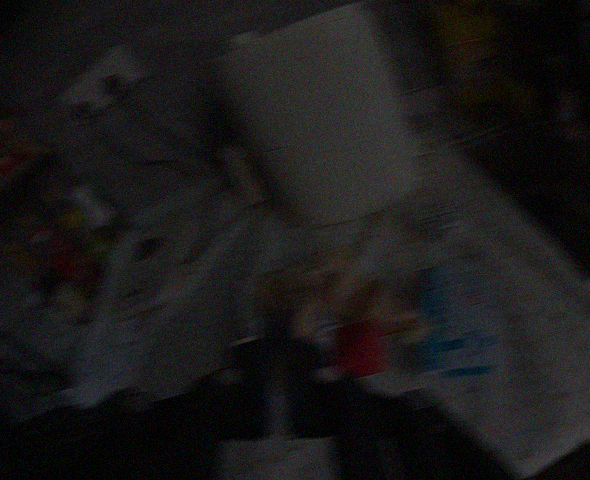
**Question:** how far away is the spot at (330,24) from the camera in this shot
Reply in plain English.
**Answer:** I'd estimate 0.216 meters.

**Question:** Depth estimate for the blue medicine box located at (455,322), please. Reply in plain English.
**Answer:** 0.213 meters, roughly.

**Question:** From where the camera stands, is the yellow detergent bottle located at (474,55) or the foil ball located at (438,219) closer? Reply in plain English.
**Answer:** That would be the foil ball.

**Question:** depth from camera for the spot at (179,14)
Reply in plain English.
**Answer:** Approximately 0.358 meters.

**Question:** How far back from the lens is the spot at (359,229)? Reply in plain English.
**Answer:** 0.367 meters, roughly.

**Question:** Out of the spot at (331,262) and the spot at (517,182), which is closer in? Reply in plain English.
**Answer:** The closer one is the spot at (331,262).

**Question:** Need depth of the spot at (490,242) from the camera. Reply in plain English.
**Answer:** The spot at (490,242) sits about 0.261 meters away.

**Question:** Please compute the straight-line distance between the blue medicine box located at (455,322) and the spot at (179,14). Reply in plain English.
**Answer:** roughly 0.577 meters

